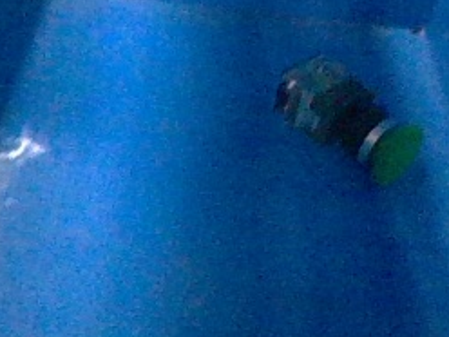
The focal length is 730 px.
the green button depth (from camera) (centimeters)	39.1
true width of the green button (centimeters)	3.8
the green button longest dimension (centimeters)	8.3
